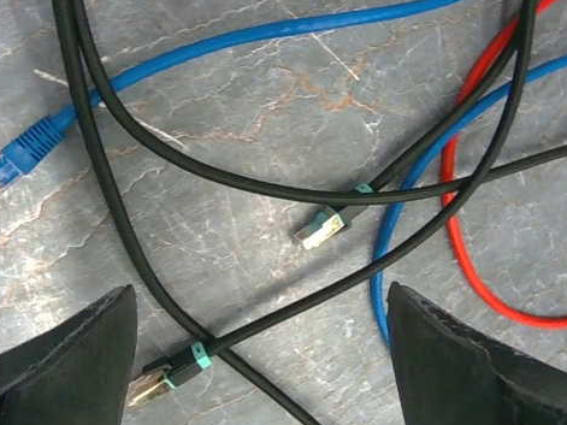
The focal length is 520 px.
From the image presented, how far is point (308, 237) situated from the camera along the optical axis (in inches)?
9.93

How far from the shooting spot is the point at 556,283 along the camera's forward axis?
32.5cm

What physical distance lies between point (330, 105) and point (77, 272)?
0.141 metres

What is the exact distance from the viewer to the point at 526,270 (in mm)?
315

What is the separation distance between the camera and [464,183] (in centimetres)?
26.1

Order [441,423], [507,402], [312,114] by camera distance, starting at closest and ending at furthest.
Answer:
[507,402] < [441,423] < [312,114]

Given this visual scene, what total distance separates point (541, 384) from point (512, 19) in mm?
249

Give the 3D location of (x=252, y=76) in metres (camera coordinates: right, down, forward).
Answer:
(-0.014, -0.061, 0.239)

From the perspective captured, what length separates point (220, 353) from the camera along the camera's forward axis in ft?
0.826

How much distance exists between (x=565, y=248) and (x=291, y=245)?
0.179 metres

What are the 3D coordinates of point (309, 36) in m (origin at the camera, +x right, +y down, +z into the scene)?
(0.012, -0.081, 0.244)

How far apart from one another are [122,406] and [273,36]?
0.164 meters

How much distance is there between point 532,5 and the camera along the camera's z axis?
25.7 centimetres

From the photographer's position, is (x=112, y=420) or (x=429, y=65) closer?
(x=112, y=420)

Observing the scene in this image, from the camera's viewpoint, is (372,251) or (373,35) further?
(372,251)

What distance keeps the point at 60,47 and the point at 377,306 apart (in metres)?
0.194

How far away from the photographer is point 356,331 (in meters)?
0.283

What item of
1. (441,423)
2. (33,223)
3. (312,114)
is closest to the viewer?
(441,423)

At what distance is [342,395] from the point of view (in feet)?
0.945

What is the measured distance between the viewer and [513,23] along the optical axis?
0.900 ft

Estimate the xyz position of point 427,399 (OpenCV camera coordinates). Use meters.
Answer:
(0.031, 0.040, 0.111)

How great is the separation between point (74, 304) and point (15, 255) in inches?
1.29

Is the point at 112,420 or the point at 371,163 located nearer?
the point at 112,420
